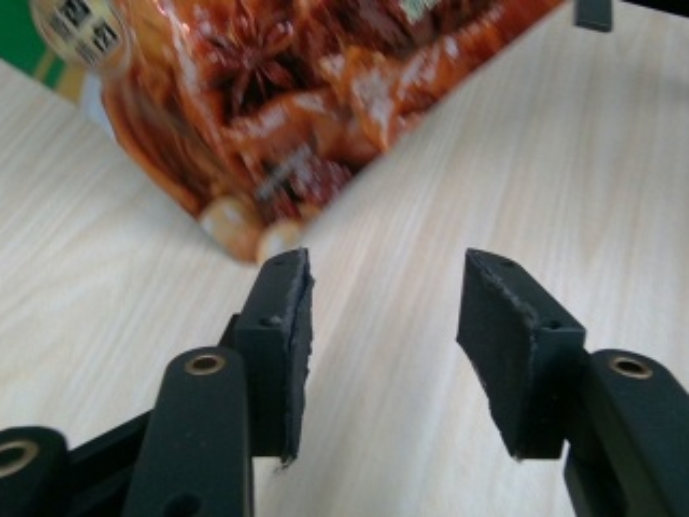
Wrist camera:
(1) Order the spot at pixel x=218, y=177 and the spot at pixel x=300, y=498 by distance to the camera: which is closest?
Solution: The spot at pixel x=300, y=498.
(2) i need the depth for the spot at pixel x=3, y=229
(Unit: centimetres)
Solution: 18.2 cm.
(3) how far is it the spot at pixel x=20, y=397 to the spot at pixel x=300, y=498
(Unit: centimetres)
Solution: 9.6 cm.
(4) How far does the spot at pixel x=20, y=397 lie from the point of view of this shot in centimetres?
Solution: 15.1 cm.
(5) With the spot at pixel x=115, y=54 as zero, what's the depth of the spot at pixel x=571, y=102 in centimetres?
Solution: 9.8 cm.
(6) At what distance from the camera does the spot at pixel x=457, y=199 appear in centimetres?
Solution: 19.9 cm.
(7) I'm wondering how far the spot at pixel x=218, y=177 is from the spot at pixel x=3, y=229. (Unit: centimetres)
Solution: 9.3 cm.
